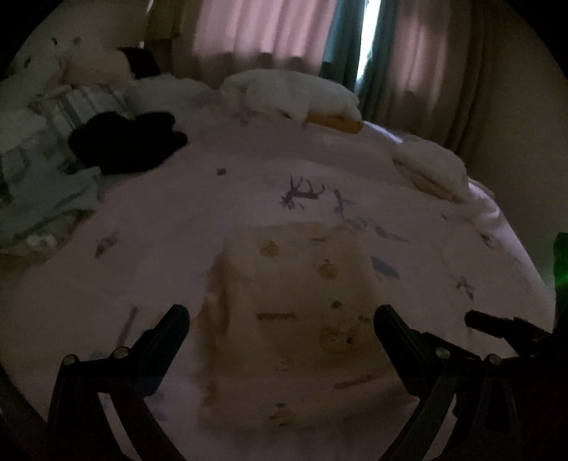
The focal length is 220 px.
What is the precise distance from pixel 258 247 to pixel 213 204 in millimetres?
150

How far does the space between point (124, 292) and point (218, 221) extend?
0.558 feet

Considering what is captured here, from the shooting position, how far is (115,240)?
242 mm

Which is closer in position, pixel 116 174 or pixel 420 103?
pixel 116 174

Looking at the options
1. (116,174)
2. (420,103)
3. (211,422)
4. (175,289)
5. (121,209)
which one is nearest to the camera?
(211,422)

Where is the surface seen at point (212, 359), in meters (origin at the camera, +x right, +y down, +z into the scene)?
(-0.062, 0.103, 0.166)

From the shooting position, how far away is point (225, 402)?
0.13m

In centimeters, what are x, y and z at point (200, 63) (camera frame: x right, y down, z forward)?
(-53.5, -116.3, 99.0)

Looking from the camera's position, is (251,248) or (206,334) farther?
(251,248)

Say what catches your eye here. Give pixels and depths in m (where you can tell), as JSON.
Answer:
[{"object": "bedspread", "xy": [220, 220], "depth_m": 0.316}, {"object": "curtains", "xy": [262, 32]}]

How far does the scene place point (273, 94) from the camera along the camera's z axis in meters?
0.57

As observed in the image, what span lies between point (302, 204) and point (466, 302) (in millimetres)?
342

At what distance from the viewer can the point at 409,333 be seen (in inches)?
2.98

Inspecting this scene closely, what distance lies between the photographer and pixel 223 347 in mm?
151

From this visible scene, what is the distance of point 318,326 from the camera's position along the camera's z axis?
6.81 inches

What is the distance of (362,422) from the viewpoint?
4.81 inches

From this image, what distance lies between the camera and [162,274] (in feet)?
0.73

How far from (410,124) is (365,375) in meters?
1.56
